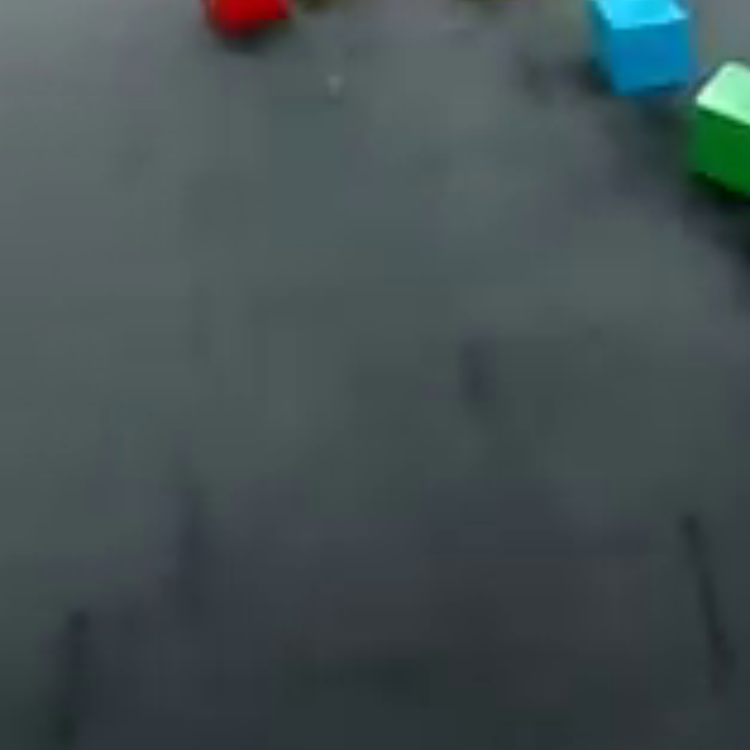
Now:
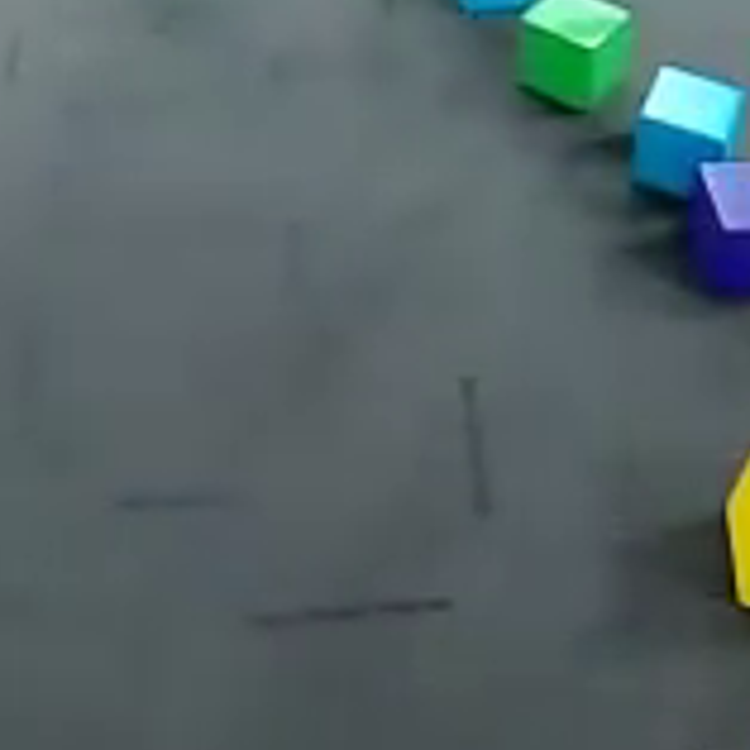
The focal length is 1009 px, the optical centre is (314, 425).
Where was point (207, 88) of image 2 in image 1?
[350, 186]
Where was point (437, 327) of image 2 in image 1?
[645, 454]
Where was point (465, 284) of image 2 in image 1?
[669, 403]
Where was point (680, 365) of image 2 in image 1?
out of view
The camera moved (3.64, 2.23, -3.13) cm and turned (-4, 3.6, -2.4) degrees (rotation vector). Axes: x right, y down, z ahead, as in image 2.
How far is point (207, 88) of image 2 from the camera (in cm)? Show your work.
In image 1: (350, 186)
Lens distortion: too large to triangulate
Depth ≈ 37.5 cm
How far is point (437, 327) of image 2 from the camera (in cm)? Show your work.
In image 1: (645, 454)
Lens distortion: too large to triangulate
Depth ≈ 30.1 cm
